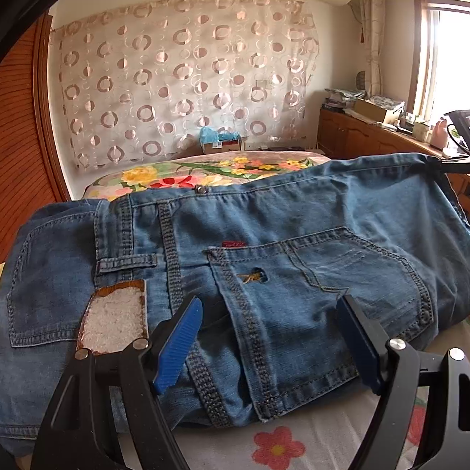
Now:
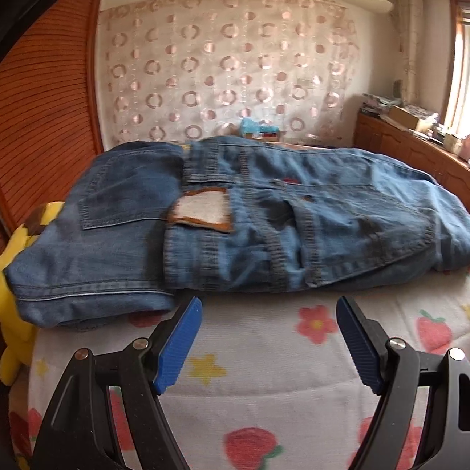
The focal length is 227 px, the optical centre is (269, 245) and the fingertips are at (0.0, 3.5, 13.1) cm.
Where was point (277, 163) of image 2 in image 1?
[212, 219]
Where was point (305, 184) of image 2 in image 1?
[253, 245]
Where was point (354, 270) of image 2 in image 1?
[322, 389]
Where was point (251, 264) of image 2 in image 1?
[181, 417]
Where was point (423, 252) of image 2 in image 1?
[417, 338]
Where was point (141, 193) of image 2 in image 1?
[51, 297]
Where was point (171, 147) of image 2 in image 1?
[91, 207]
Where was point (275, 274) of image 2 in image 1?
[215, 421]
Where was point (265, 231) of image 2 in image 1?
[193, 362]
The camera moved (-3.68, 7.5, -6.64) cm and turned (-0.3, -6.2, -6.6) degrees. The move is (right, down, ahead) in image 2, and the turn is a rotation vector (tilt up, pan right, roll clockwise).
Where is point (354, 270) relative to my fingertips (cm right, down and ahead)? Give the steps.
Match in image 1: (322, 389)
Lens distortion: too large to triangulate
Depth ≈ 19.3 cm
Right of the camera ≈ 7.7 cm
Down from the camera ≈ 2.2 cm
Offset = (right, down, depth) − fingertips = (7.7, 2.2, 19.3) − (0.0, 3.5, 13.1) = (7.7, -1.3, 6.2) cm
Is that point where the fingertips would close? no
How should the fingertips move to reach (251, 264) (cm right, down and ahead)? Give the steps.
Match in image 1: (181, 417)
Lens distortion: too large to triangulate
Depth ≈ 17.8 cm
Right of the camera = (x − centre x) × depth ÷ focal length = (251 − 269) × 17.8 ÷ 227 = -1.4 cm
Down from the camera = (y − centre y) × depth ÷ focal length = (264 − 245) × 17.8 ÷ 227 = 1.5 cm
Offset = (right, down, depth) − fingertips = (-1.4, 1.5, 17.8) − (0.0, 3.5, 13.1) = (-1.4, -2.0, 4.7) cm
Is that point where the fingertips would close? no
